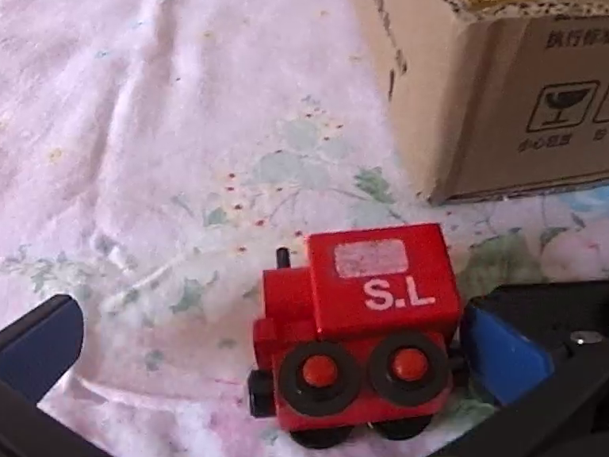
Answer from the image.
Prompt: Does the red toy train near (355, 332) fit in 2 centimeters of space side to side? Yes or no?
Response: No.

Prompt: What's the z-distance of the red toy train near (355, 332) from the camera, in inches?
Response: Approx. 4.9 inches.

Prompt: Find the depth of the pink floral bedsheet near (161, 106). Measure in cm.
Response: Approx. 21.9 centimeters.

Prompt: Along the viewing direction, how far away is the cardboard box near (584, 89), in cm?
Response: Approx. 14.8 centimeters.

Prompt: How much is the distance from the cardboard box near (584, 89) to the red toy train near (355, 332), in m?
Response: Approx. 0.093 meters.

